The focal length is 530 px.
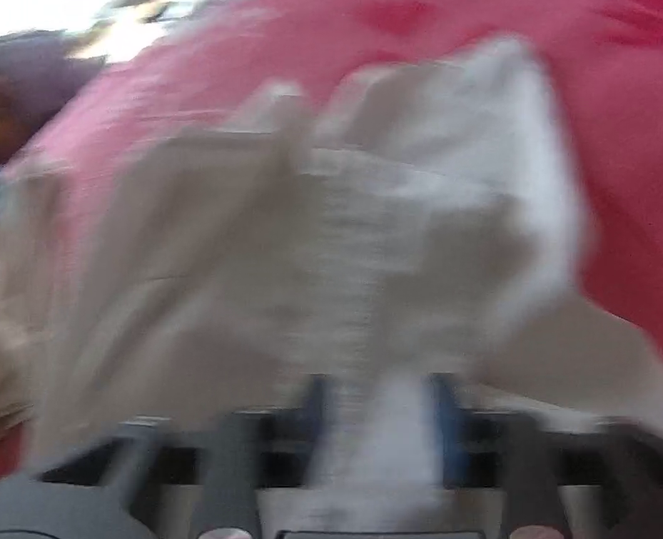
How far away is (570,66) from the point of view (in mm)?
274

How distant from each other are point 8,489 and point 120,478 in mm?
18

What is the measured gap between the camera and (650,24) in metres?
0.26

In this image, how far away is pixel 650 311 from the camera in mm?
179

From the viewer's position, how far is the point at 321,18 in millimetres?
436

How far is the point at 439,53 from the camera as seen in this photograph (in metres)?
0.34

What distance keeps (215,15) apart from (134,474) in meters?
0.60

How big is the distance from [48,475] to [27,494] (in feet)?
0.04

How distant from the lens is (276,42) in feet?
1.46

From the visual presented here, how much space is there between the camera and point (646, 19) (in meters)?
0.27

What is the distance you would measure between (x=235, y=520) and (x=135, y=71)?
0.63 meters

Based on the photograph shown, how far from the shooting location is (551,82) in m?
0.28

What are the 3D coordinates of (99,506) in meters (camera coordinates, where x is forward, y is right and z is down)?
(0.062, -0.032, 0.031)

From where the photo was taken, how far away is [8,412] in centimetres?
29.9

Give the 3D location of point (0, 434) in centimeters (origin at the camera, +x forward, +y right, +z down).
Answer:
(30.0, -22.8, 11.1)

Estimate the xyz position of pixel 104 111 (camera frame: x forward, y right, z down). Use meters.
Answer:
(0.560, -0.266, -0.179)
